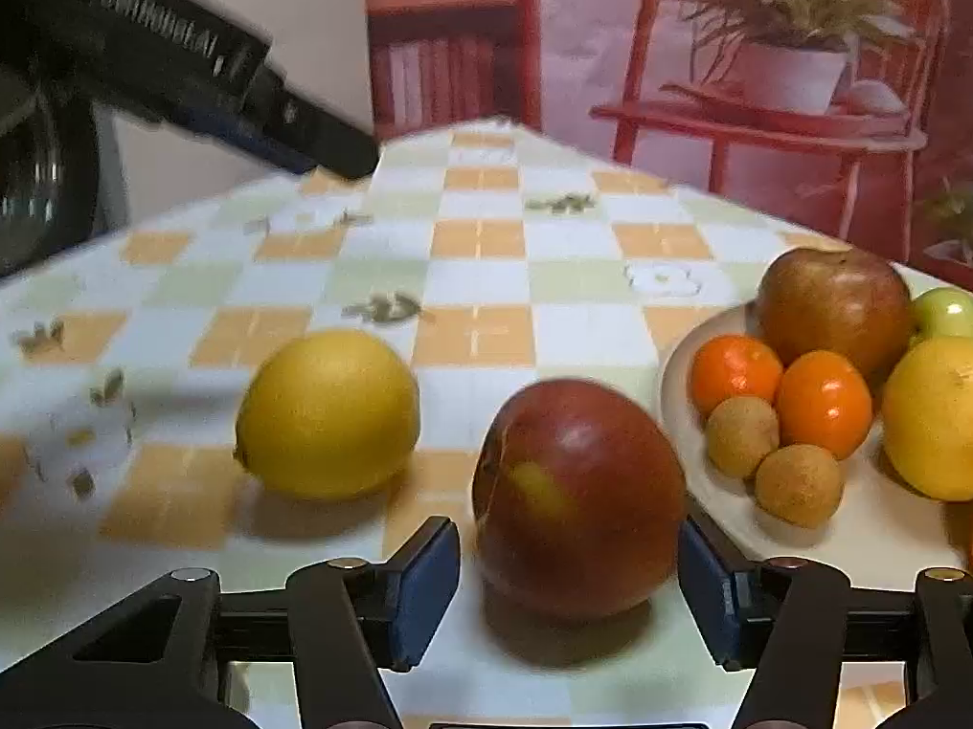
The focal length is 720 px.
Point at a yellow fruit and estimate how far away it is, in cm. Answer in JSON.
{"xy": [327, 426], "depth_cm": 20.9}
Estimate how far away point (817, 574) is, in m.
0.094
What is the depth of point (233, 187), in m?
1.194
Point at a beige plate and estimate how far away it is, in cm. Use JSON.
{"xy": [886, 533], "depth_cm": 22.4}
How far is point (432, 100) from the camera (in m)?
0.833
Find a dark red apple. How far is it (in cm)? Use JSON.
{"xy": [577, 477], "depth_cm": 17.7}
